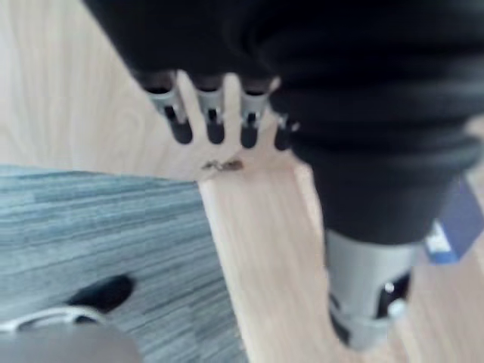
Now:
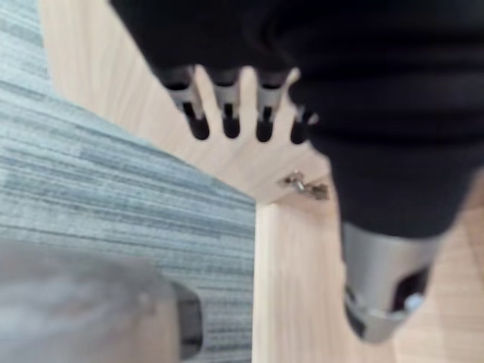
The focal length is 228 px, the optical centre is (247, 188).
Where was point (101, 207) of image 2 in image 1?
[75, 233]
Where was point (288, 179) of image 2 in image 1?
[209, 164]
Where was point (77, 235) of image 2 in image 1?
[68, 259]
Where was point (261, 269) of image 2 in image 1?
[214, 228]
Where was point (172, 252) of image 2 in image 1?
[144, 242]
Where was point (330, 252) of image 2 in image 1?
[262, 197]
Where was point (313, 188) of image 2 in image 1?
[229, 164]
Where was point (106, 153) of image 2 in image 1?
[55, 190]
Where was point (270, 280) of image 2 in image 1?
[221, 234]
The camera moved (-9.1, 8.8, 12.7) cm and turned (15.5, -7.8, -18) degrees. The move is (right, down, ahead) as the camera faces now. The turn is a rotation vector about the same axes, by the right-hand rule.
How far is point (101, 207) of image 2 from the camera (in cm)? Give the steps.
Same point in image 1: (75, 233)
Lens distortion: small
With the camera's turn undone = (75, 233) rotated by (-15.5, 7.8, 18) degrees = (97, 242)
Disparity in y = 242 - 207 = 35 px
Pixels from centre = 242 - 188 = 54 px
Depth = (focal length × move down - pixels from centre × move ahead) / disparity = (228 × 8.8 - 54 × 12.7) / 35 = (2006.4 - 685.8) / 35 = 1320.6 / 35 = 37.7 cm
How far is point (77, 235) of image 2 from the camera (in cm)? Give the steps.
Same point in image 1: (68, 259)
Lens distortion: small
With the camera's turn undone = (68, 259) rotated by (-15.5, 7.8, 18) degrees = (79, 265)
Disparity in y = 265 - 235 = 30 px
Pixels from centre = 265 - 188 = 77 px
Depth = (focal length × move down - pixels from centre × move ahead) / disparity = (228 × 8.8 - 77 × 12.7) / 30 = (2006.4 - 977.9) / 30 = 1028.5 / 30 = 34.3 cm
